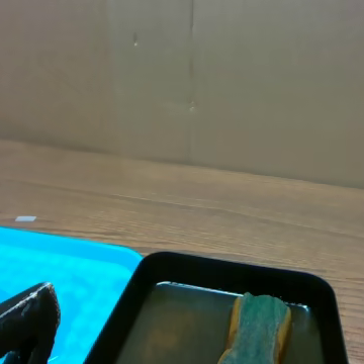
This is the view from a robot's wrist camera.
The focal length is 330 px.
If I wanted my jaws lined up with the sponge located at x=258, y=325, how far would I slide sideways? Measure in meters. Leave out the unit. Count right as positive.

0.036

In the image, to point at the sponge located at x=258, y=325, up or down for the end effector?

down

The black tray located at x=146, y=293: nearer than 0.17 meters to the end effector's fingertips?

No.

